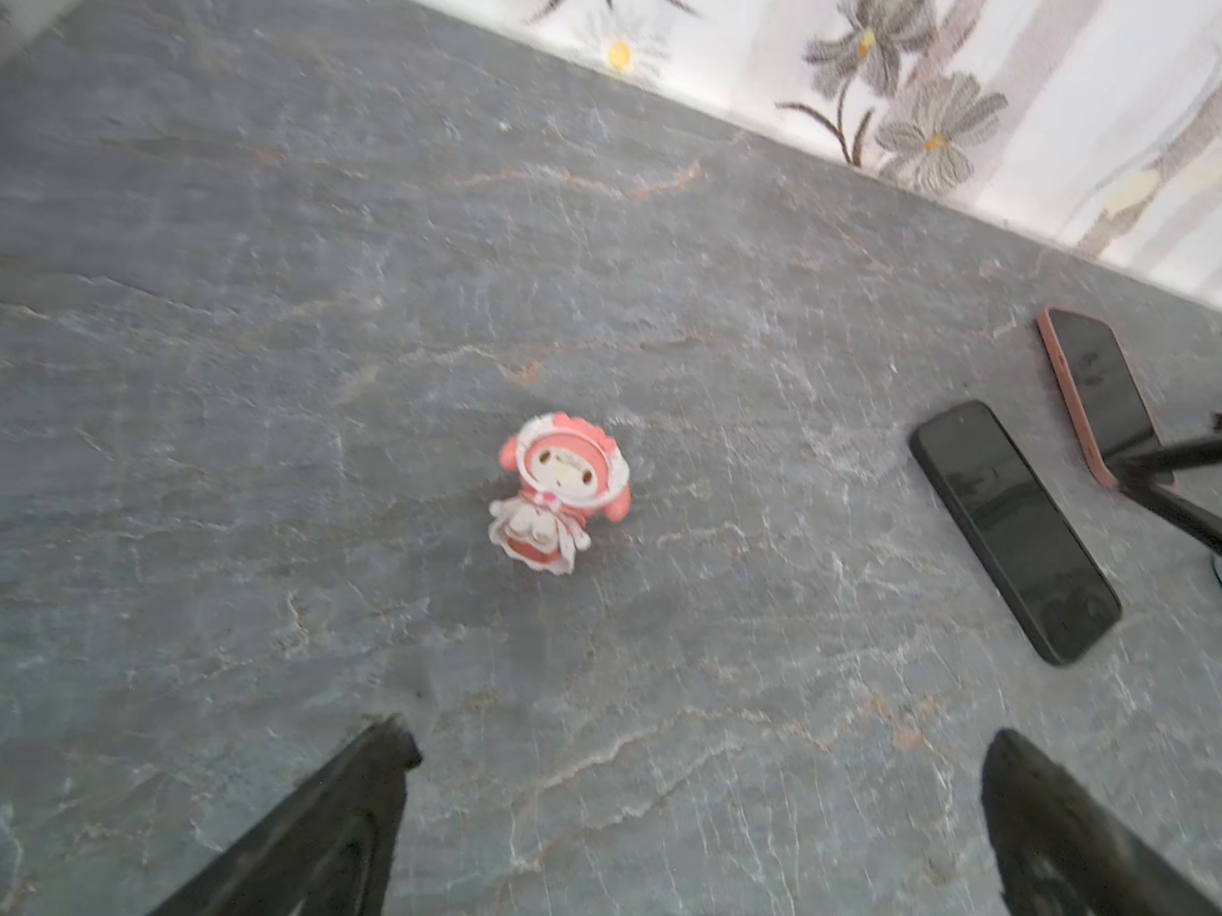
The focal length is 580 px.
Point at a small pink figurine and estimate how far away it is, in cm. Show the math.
Position in the image: (564, 454)
Opposite edges: (506, 444), (585, 522)
Size in the image = sqrt((585 - 506)^2 + (522 - 444)^2) = 111 px
Physical size ≈ 4.7 cm
Distance = focal length * physical size / size in the image = 580 * 4.7 / 111 = 24.6 cm
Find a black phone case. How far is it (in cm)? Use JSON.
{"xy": [1050, 654], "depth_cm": 32.3}
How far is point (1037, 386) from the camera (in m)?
0.439
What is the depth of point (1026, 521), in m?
0.364
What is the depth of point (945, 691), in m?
0.294
